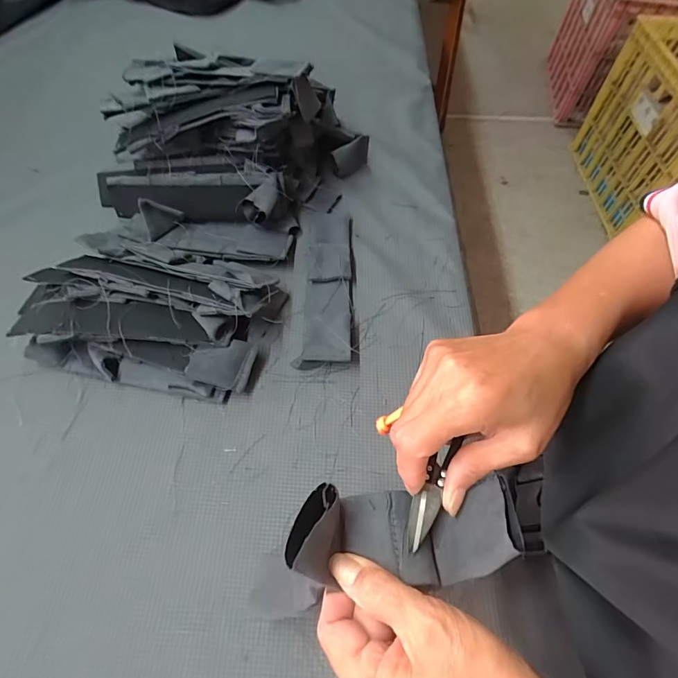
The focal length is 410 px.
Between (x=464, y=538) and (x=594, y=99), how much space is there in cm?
203.5

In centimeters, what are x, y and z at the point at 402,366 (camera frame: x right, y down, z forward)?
(6.1, 2.6, 39.6)

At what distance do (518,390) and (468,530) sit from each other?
7.8 centimetres

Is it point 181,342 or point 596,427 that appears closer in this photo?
point 596,427

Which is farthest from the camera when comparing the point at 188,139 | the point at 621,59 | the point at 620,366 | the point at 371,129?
the point at 621,59

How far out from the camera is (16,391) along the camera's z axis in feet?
1.24

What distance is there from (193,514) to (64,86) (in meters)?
0.79

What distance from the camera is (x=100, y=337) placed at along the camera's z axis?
370 millimetres

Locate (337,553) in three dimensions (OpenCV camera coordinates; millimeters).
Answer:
(-1, 111, 211)

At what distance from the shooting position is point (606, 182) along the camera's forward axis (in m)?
1.60

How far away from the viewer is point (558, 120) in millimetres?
1916

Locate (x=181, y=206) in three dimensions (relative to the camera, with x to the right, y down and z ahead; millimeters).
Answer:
(-188, -157, 487)

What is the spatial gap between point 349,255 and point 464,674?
1.199 ft

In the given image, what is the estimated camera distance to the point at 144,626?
0.938ft

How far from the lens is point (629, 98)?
144.1 cm

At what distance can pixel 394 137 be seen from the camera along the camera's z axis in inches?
22.75

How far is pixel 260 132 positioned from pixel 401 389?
0.975 feet

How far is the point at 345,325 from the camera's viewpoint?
1.281ft

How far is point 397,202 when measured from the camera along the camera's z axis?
1.680 feet

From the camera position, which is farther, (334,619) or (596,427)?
(596,427)

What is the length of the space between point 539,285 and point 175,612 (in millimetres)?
1494

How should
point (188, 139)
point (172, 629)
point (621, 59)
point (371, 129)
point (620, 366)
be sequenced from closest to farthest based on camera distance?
point (620, 366) < point (172, 629) < point (188, 139) < point (371, 129) < point (621, 59)

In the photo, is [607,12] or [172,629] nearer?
[172,629]
